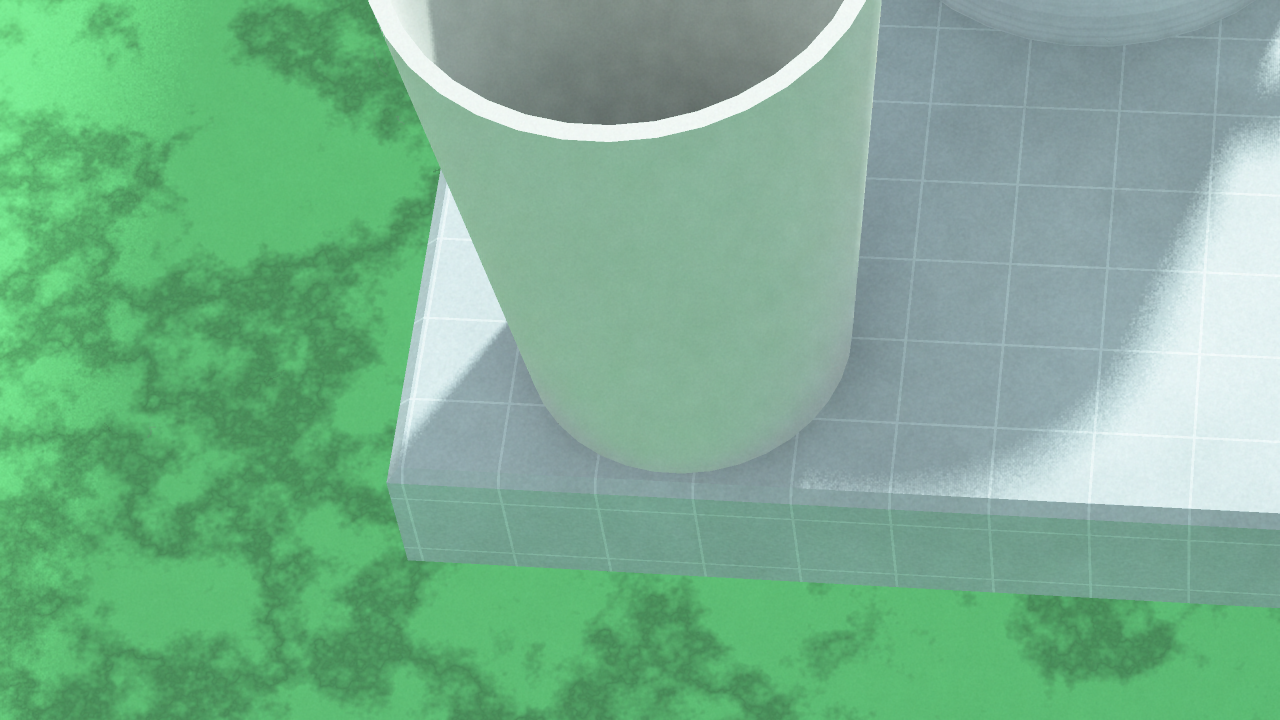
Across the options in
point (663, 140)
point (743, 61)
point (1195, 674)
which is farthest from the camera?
point (1195, 674)

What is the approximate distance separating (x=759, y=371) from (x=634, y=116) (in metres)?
0.058

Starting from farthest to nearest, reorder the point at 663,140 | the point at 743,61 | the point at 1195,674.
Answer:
the point at 1195,674 → the point at 743,61 → the point at 663,140

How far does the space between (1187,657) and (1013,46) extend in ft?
2.687

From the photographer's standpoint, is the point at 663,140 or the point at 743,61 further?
the point at 743,61

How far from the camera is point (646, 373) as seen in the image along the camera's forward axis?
73.2 centimetres

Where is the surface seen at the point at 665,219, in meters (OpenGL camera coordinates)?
(0.004, 0.021, -0.686)

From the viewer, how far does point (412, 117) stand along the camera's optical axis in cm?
176.0

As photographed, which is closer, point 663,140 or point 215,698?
point 663,140

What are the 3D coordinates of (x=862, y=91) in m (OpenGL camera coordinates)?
(0.034, 0.041, -0.697)

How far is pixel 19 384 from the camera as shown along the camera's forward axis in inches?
67.34

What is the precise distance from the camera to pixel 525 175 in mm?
680

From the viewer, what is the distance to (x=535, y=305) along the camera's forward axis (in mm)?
725

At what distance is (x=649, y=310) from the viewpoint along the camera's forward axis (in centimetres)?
71.2

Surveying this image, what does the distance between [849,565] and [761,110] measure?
132mm

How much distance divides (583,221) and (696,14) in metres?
0.077

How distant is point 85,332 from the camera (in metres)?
1.720

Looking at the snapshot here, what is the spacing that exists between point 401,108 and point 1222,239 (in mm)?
1004

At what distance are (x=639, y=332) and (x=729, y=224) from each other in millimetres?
34

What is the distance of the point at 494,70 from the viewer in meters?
0.743

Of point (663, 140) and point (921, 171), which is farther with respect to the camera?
point (921, 171)

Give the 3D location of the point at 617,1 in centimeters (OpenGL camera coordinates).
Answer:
(-0.4, 5.9, -75.1)

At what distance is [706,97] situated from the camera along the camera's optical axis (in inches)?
30.28
